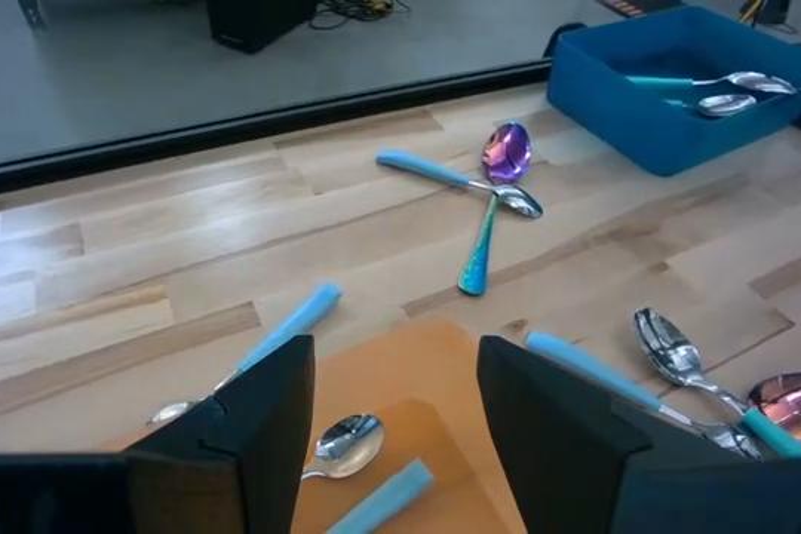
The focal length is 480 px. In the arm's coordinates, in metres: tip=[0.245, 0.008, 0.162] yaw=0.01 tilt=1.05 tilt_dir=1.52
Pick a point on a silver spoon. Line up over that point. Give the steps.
Silver spoon: at (352, 439)
Going straight down, the gripper lands at: (338, 532)
Error right in the picture ≈ 0.005 m
Error up in the picture ≈ 0.044 m
Picture right, in the arm's axes = (cos(yaw), sin(yaw)) = (cos(0.01), sin(0.01)) = (1.000, 0.010)
Picture up, in the arm's axes = (-sin(yaw), cos(yaw)) = (-0.010, 1.000)
Move = error right · picture right + error up · picture up = 0.005 · (1.000, 0.010) + 0.044 · (-0.010, 1.000) = (0.005, 0.044) m
New position = tip + move = (0.245, 0.008) + (0.005, 0.044) = (0.250, 0.052) m
Distance to move = √(0.005² + 0.044²) = 0.044 m
Lined up before moving (within 0.02 m)? 0.044 ≥ 0.02, so no
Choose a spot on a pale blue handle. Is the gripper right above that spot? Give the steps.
Pale blue handle: at (395, 157)
Going straight down, the gripper lands at: (338, 532)
Error right in the picture ≈ 0.044 m
Error up in the picture ≈ 0.311 m
Picture right, in the arm's axes = (cos(yaw), sin(yaw)) = (cos(0.01), sin(0.01)) = (1.000, 0.010)
Picture up, in the arm's axes = (-sin(yaw), cos(yaw)) = (-0.010, 1.000)
Move = error right · picture right + error up · picture up = 0.044 · (1.000, 0.010) + 0.311 · (-0.010, 1.000) = (0.041, 0.311) m
New position = tip + move = (0.245, 0.008) + (0.041, 0.311) = (0.286, 0.319) m
Distance to move = √(0.041² + 0.311²) = 0.314 m
Lined up (within 0.02 m)? 0.314 ≥ 0.02, so no
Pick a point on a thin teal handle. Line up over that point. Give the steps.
Thin teal handle: at (770, 435)
Going straight down, the gripper lands at: (338, 532)
Error right in the picture ≈ 0.255 m
Error up in the picture ≈ 0.052 m
Picture right, in the arm's axes = (cos(yaw), sin(yaw)) = (cos(0.01), sin(0.01)) = (1.000, 0.010)
Picture up, in the arm's axes = (-sin(yaw), cos(yaw)) = (-0.010, 1.000)
Move = error right · picture right + error up · picture up = 0.255 · (1.000, 0.010) + 0.052 · (-0.010, 1.000) = (0.254, 0.055) m
New position = tip + move = (0.245, 0.008) + (0.254, 0.055) = (0.499, 0.063) m
Distance to move = √(0.254² + 0.055²) = 0.260 m
Lined up before moving (within 0.02 m)? 0.260 ≥ 0.02, so no
